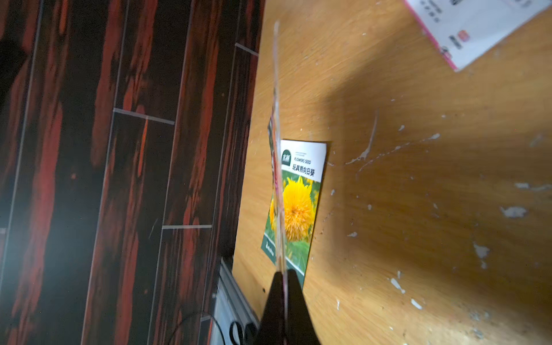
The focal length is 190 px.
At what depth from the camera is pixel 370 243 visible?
0.549 feet

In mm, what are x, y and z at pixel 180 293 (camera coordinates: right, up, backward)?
(-246, -283, -479)

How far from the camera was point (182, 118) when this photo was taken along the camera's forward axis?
46.1cm

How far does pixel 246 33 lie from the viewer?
1.731 ft

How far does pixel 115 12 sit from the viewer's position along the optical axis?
389 mm

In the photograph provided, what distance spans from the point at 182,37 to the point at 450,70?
0.52m

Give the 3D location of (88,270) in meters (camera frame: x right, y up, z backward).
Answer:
(-0.385, -0.188, -0.390)

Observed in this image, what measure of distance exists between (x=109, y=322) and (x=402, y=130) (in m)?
0.62

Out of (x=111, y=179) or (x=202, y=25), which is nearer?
(x=111, y=179)

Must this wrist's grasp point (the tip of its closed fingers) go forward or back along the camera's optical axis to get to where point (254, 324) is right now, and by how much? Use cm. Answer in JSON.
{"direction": "back", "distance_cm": 3.1}

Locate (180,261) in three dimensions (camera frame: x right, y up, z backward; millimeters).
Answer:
(-243, -208, -476)

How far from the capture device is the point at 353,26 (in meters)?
0.21

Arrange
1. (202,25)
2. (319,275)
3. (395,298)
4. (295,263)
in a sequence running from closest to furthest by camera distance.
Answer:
(395,298), (319,275), (295,263), (202,25)

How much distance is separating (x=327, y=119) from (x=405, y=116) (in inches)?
3.55

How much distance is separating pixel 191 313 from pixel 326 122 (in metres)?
0.55

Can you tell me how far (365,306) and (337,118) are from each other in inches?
6.77

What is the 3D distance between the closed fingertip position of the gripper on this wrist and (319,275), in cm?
13.8

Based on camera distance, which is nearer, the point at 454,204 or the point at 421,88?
the point at 454,204

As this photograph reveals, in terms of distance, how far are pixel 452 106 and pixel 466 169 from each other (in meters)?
0.04

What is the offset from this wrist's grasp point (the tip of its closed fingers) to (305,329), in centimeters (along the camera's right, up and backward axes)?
(0.8, 0.4, 3.3)

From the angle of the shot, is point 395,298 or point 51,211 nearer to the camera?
point 395,298

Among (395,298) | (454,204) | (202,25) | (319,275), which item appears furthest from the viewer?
(202,25)

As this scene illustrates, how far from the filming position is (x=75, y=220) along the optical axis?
37.6cm

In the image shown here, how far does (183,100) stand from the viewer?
45.9cm

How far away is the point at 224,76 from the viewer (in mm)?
504

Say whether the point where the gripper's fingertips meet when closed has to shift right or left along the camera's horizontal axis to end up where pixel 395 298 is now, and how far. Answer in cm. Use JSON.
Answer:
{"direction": "right", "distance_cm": 8.7}

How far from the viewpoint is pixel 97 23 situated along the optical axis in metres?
0.38
